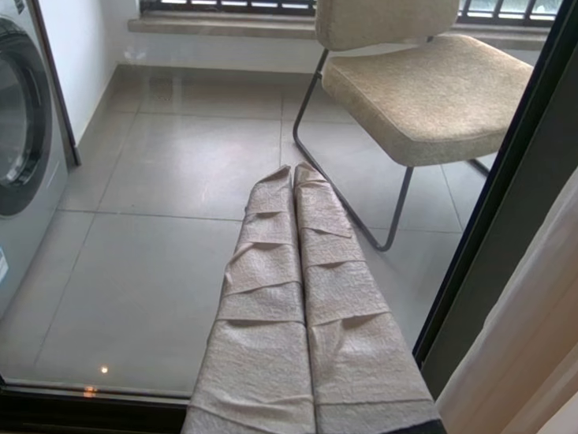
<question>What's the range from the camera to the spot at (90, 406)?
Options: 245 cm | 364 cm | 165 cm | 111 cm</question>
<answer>111 cm</answer>
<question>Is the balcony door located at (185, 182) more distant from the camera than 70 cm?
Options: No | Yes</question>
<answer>Yes</answer>
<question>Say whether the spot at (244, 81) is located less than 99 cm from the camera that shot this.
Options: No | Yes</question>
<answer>No</answer>
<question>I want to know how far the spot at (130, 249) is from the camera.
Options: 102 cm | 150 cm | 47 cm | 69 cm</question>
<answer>150 cm</answer>
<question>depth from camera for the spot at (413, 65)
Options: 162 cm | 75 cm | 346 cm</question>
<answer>162 cm</answer>
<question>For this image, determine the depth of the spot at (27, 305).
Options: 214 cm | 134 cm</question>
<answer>134 cm</answer>
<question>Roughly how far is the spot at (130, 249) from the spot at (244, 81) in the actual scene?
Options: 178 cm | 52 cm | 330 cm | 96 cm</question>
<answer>96 cm</answer>
